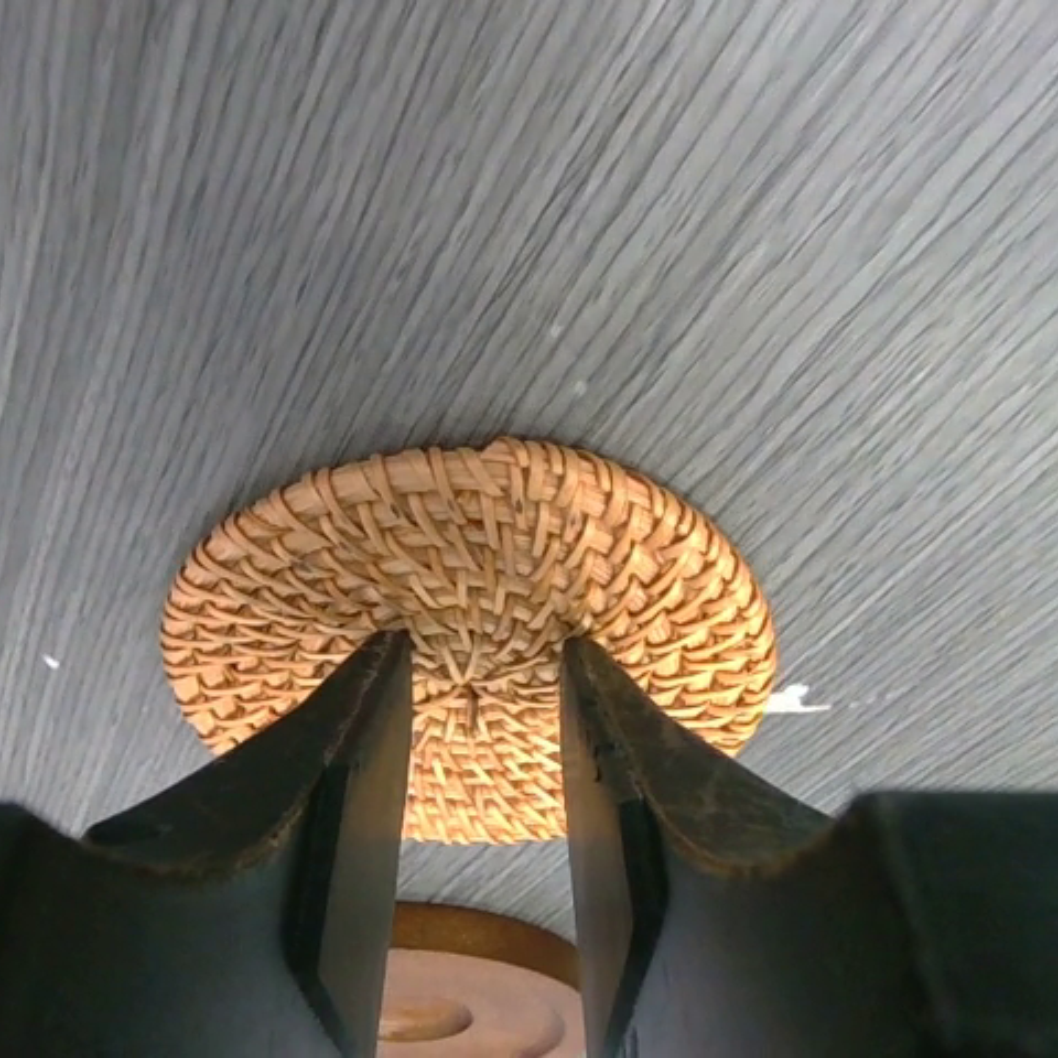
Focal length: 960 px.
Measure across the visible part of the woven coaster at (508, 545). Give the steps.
Actual span ≈ 9.8 cm
Opposite edges: (170, 681), (768, 610)
Span in pixels = √((768 − 170)² + (681 − 610)²) = 602 px
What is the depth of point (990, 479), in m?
0.133
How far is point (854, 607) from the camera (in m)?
0.153
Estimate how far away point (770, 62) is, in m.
0.094
